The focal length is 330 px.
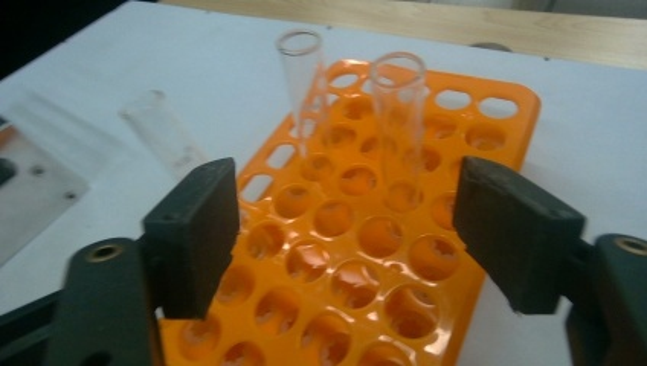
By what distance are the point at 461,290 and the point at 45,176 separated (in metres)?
0.287

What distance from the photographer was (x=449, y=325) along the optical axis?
0.111m

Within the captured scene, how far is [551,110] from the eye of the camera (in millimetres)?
220

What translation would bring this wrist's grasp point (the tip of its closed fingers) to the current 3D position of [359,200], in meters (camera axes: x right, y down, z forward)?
(0.007, 0.001, 0.038)

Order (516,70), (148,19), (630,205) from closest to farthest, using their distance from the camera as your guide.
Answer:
(630,205)
(516,70)
(148,19)

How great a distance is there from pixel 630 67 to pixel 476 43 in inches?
4.57

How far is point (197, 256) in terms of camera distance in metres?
0.072

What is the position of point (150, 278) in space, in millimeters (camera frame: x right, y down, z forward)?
(-37, 20, 70)

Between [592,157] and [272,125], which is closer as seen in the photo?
[592,157]

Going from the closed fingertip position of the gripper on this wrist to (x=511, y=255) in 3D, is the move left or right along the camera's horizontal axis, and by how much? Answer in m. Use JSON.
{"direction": "right", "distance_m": 0.034}

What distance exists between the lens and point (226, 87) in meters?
0.321

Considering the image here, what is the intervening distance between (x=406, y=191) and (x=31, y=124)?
42.1 cm

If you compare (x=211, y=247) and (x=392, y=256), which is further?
(x=392, y=256)

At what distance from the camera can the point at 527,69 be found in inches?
9.75

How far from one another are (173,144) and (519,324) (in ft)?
0.548

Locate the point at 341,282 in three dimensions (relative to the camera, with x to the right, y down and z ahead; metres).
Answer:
(0.007, 0.040, 0.131)

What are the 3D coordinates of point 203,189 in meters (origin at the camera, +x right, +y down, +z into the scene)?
(-0.029, 0.002, 0.081)

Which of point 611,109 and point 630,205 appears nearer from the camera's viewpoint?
point 630,205

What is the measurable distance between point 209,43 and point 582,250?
1.339 ft

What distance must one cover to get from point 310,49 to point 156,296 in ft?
0.283

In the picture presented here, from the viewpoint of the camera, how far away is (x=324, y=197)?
0.155 metres

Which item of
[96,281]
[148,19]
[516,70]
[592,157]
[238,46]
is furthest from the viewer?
[148,19]

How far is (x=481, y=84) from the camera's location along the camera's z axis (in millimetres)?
178

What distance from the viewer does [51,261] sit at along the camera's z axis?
0.234 m

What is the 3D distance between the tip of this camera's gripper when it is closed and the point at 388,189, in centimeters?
3.5

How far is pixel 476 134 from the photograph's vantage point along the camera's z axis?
16.2cm

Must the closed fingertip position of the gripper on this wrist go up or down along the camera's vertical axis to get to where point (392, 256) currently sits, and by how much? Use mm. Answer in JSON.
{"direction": "down", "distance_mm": 23}
